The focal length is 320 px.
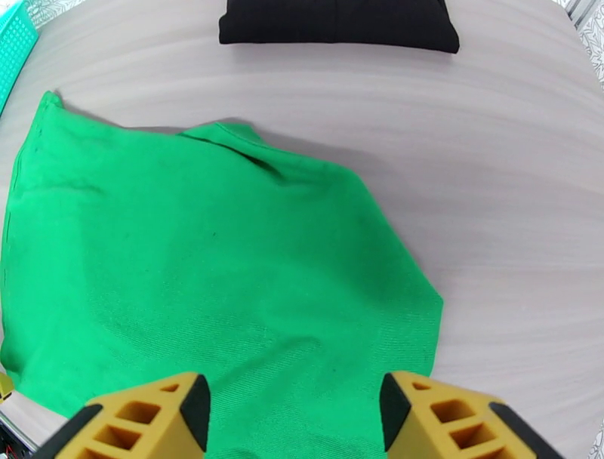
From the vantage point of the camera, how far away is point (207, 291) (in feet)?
0.724

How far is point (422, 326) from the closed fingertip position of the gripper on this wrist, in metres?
0.139

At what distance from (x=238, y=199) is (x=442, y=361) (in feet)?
0.625

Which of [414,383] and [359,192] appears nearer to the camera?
[414,383]

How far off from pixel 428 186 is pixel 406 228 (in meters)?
0.036

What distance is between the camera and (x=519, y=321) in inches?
7.54

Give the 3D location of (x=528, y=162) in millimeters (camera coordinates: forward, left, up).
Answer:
(207, -194, 60)

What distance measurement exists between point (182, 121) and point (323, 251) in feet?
0.530

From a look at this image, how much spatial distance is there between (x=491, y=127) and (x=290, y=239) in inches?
7.46

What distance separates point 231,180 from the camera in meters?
0.230

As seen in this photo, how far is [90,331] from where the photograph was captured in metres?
0.228

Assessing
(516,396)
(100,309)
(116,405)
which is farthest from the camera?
(100,309)

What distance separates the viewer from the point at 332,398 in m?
0.200

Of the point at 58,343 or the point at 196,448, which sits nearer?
the point at 196,448

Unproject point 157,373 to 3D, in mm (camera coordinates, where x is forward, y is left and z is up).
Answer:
(216, 112, -111)

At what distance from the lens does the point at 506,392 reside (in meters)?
0.184

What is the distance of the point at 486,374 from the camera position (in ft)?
0.621

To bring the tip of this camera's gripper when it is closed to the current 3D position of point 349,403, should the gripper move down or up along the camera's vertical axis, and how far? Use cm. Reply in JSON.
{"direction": "down", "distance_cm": 7.1}

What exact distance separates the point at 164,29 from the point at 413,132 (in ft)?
0.929

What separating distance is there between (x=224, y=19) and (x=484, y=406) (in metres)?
0.299

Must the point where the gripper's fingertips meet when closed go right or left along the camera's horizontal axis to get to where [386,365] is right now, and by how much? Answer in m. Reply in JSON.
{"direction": "right", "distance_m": 0.059}

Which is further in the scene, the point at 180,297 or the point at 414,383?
the point at 180,297

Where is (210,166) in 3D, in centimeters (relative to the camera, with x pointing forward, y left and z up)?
(23.4, 6.7, 5.1)

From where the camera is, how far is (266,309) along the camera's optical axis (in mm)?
214

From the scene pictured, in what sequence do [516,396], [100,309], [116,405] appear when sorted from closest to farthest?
[116,405]
[516,396]
[100,309]

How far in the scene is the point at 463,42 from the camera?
0.228m

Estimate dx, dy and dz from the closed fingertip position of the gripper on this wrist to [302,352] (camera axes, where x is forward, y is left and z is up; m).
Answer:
(0.117, -0.001, -0.033)
